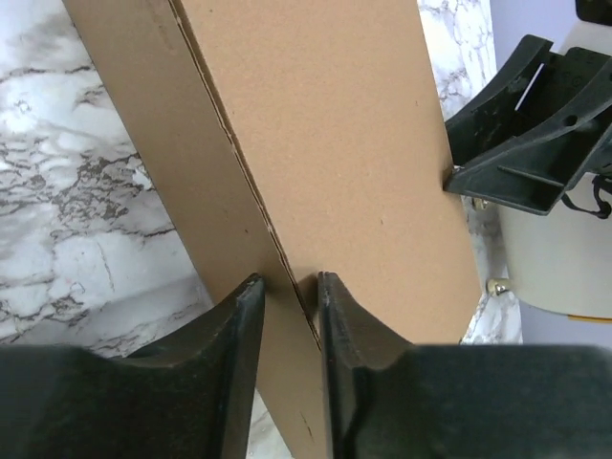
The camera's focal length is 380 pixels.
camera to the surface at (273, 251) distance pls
Close to 13 centimeters.

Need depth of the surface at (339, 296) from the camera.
11 centimeters or so.

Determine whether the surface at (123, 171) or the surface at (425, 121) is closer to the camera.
The surface at (123, 171), it seems.

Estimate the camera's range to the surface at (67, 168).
14 centimeters from the camera.

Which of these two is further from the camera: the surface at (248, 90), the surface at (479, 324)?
That would be the surface at (479, 324).

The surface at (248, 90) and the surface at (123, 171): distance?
That's roughly 7 centimeters.

